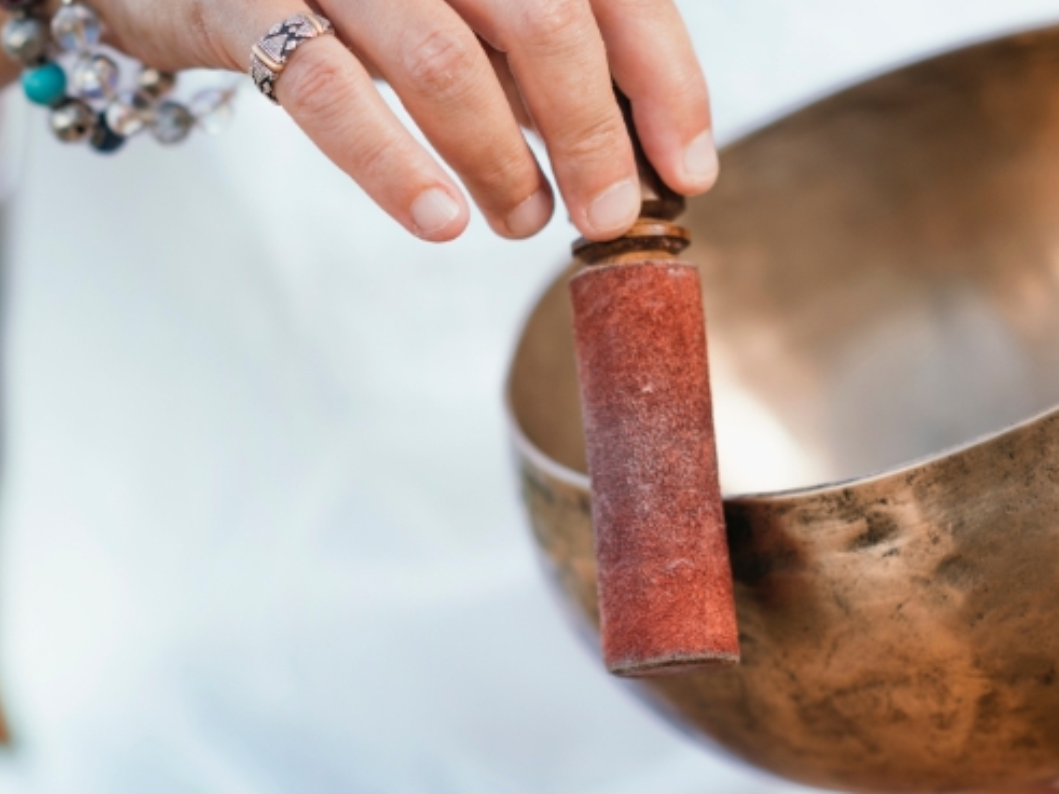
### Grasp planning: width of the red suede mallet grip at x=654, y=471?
2.9 cm.

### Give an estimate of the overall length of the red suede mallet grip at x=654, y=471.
9.3 cm.

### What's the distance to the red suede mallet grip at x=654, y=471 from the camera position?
49.6 cm.

